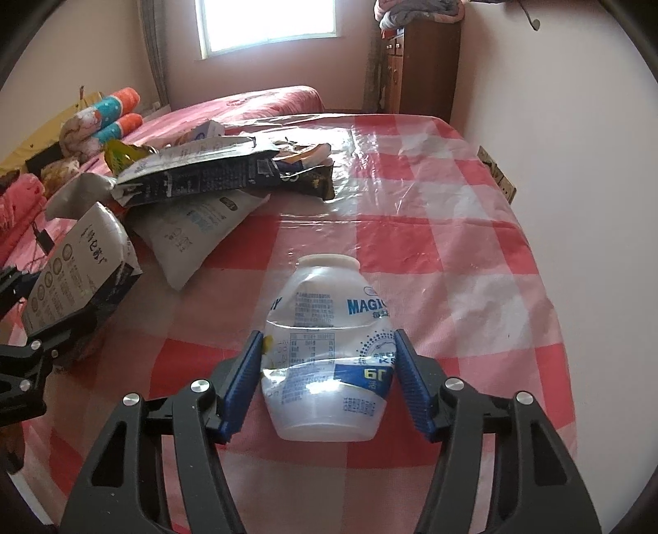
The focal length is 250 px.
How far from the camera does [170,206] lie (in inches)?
6.63

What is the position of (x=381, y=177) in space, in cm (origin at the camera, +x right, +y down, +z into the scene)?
(4.7, -8.8, 22.3)

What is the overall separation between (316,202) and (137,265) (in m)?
0.142

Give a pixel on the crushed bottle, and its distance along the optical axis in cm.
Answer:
(329,353), 10.0 cm

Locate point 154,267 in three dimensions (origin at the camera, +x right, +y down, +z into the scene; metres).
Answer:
(-0.140, -0.003, 0.165)

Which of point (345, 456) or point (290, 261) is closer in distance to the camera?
point (345, 456)

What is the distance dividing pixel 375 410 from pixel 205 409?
5.8 centimetres

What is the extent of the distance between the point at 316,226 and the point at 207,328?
0.103m

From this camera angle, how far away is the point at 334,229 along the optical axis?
0.590 ft

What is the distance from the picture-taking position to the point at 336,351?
0.101 metres

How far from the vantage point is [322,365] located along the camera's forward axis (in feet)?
0.313

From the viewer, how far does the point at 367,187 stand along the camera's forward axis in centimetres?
21.2

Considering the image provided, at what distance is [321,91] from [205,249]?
2549mm

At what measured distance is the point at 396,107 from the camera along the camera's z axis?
4.218 feet

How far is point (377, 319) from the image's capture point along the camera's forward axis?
111mm

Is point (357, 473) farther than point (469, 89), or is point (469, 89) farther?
point (469, 89)

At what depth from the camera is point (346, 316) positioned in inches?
4.35
